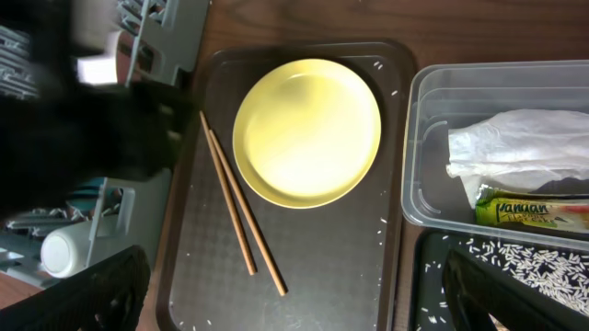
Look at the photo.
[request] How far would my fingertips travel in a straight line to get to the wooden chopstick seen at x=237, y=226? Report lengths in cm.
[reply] approximately 30.2 cm
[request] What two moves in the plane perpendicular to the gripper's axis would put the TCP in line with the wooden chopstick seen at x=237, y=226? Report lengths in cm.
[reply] left: 7.1 cm, then down: 16.2 cm
